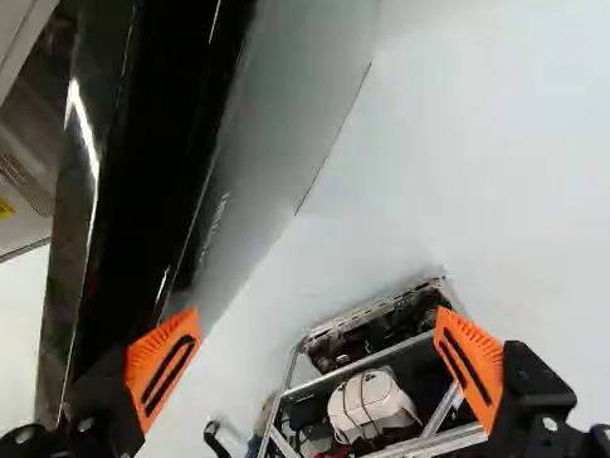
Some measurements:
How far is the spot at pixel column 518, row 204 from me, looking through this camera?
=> Around 82.8 centimetres.
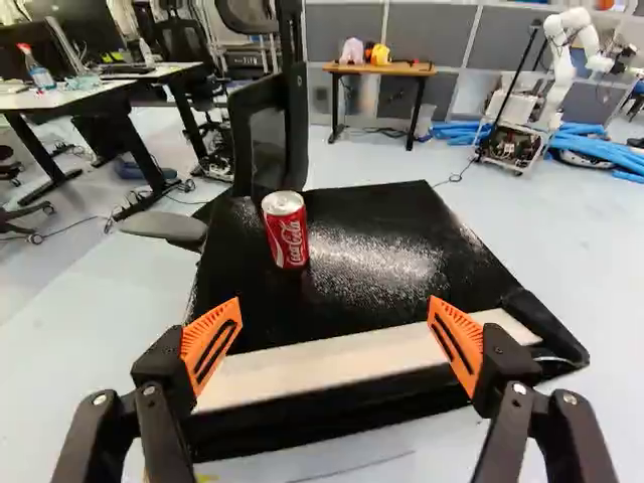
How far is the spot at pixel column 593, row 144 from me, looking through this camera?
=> Around 225.0 centimetres.
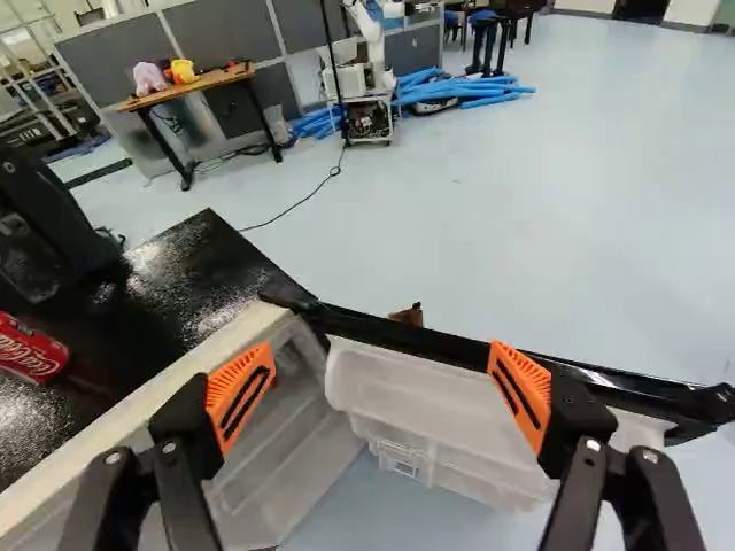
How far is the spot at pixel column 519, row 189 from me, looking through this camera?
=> Around 182.7 centimetres.
